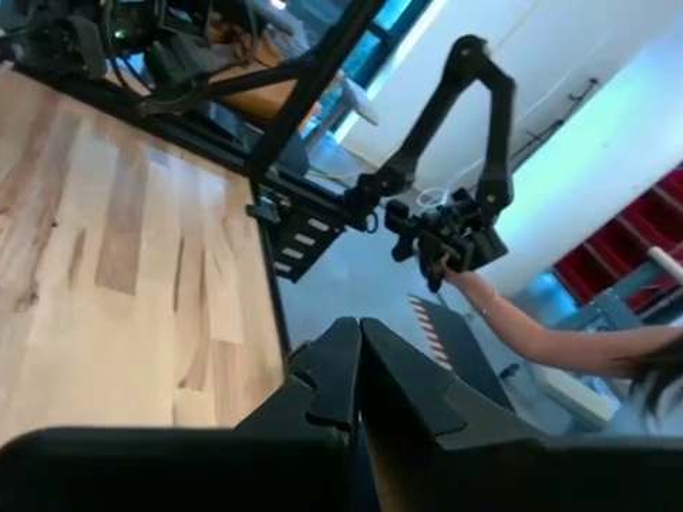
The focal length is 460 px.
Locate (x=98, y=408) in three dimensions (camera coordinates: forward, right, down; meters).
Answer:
(0.366, -0.203, 0.128)

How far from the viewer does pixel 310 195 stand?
34.69 inches

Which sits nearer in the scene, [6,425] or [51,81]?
[6,425]

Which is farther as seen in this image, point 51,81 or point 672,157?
point 672,157

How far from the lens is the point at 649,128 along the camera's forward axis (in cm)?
236.3

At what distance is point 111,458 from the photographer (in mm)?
34

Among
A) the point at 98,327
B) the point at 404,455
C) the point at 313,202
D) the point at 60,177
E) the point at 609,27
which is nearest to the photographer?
the point at 404,455

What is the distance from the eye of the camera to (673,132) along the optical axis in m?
2.35

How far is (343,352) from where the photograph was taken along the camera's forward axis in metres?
0.09

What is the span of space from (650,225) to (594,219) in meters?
0.44

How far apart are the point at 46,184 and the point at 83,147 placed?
4.53 inches

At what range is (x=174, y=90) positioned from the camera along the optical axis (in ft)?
1.74

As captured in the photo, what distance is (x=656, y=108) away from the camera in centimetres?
231.7

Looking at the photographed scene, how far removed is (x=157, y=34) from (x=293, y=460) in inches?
23.52

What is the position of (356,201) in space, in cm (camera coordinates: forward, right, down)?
(91.2, 2.7, -10.7)

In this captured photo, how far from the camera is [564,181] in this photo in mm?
2556

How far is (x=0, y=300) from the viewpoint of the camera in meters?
0.37

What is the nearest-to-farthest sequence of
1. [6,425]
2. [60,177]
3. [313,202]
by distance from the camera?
[6,425], [60,177], [313,202]

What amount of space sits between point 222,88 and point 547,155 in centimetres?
223.7

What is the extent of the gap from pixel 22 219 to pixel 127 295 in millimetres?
133

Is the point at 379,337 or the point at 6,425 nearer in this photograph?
the point at 379,337

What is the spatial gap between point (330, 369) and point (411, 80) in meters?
2.61

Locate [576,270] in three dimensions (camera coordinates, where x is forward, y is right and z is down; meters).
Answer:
(2.917, 1.423, 0.092)
